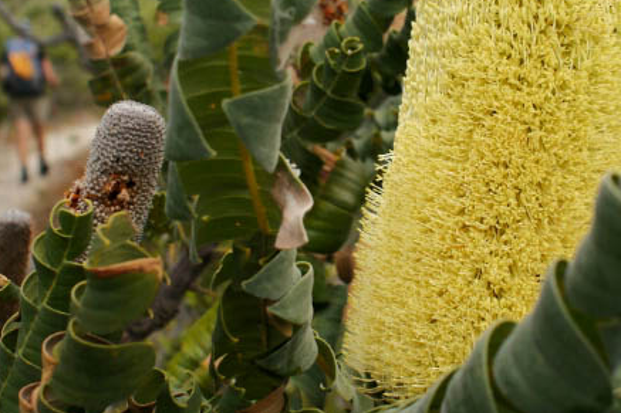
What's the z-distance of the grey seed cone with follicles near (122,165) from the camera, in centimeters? approximately 41.9 cm
